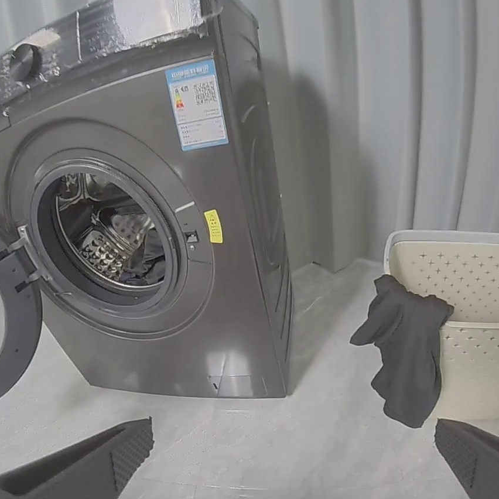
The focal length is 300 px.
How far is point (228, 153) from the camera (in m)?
0.39
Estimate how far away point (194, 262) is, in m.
0.51
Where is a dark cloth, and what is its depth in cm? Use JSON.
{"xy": [405, 321], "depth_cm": 44.1}
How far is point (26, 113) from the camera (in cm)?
35.6
